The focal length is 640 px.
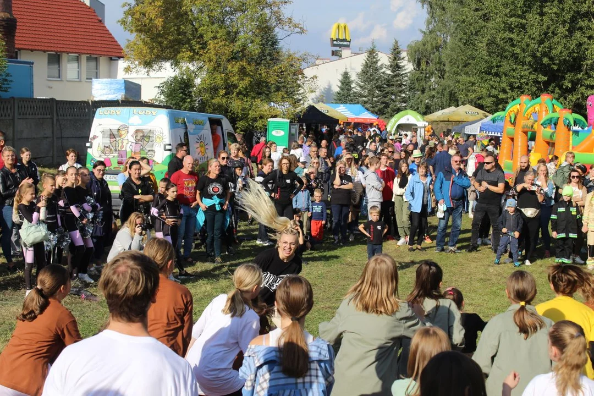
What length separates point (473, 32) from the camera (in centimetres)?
4144

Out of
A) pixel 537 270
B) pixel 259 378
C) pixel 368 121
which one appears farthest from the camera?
pixel 368 121

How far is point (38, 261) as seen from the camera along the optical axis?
8.54 metres

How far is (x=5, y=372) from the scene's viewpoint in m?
4.21

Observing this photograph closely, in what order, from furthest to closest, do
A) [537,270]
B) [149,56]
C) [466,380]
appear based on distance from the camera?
1. [149,56]
2. [537,270]
3. [466,380]

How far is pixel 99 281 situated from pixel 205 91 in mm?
24328

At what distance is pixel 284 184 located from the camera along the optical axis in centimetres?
1174

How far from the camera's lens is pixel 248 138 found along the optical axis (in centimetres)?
2577

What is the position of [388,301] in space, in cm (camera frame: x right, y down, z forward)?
(60, 68, 423)

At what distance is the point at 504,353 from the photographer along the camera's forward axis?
14.3 ft

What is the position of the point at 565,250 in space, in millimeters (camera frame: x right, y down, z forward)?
(4864, 953, 11633)

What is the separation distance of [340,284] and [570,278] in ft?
17.2

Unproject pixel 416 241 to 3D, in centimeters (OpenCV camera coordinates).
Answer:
(258, 94, 1385)

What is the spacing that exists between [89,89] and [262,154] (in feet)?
72.0

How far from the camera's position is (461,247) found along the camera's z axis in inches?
518

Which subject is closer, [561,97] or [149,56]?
[149,56]

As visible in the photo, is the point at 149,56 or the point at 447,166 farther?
the point at 149,56

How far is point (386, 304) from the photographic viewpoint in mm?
4207

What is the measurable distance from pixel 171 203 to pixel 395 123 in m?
31.1

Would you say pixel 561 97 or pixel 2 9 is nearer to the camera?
pixel 2 9

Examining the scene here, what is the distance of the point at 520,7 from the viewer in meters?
33.2

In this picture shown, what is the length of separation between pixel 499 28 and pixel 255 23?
15.4 meters

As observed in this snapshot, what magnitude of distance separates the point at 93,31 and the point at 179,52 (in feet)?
36.2
